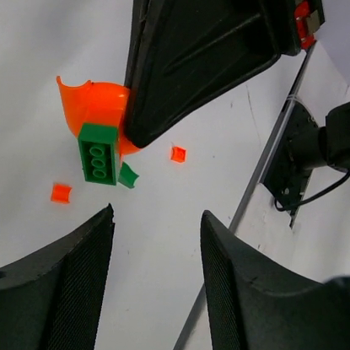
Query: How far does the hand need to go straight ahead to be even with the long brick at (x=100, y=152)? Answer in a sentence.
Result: Depth-wise, along the approach, the long brick at (x=100, y=152) lies in front of the fingers by 20 mm.
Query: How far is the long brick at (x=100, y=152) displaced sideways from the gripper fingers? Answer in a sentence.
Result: The TCP must translate sideways to align with the long brick at (x=100, y=152), by 25 mm left.
